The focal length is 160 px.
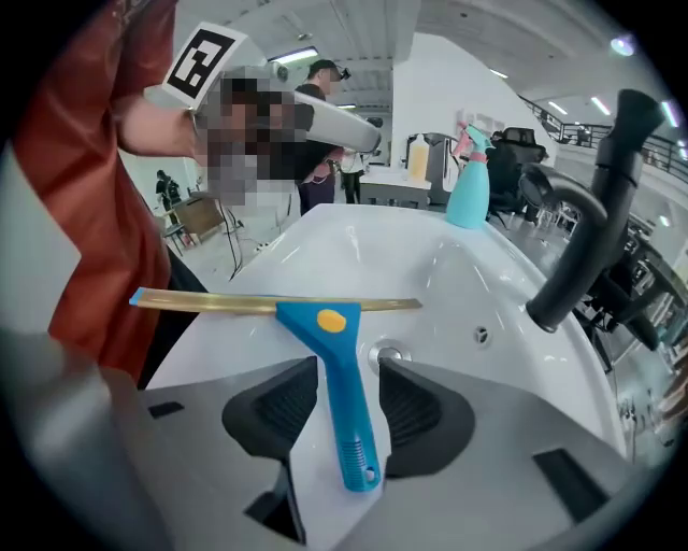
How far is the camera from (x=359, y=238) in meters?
0.306

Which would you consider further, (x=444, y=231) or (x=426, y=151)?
(x=426, y=151)

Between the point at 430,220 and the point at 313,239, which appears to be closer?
the point at 313,239

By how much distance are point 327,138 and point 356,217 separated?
8.64 inches

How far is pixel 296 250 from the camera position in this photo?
0.795 feet

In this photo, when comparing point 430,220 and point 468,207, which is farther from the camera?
point 430,220

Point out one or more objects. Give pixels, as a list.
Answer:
- blue handle [342, 386]

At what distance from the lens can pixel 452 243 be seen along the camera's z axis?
0.265m

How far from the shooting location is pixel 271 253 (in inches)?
8.88

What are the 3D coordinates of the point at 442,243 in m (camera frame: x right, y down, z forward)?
(0.174, -0.063, 0.276)

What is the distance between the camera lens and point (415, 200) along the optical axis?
35.31 inches

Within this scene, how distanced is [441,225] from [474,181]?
114 mm

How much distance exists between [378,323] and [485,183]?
1.149 ft

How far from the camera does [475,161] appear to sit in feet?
0.764

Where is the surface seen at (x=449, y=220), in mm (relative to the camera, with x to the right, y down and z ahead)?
(220, -126, 311)

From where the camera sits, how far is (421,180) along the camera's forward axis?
2.770 ft

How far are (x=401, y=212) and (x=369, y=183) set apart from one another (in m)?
0.697

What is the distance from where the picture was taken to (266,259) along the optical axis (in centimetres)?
21.4
